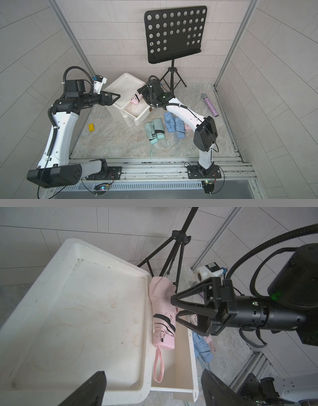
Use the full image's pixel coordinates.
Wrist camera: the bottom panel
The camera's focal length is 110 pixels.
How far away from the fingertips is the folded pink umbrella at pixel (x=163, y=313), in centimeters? about 15.2 cm
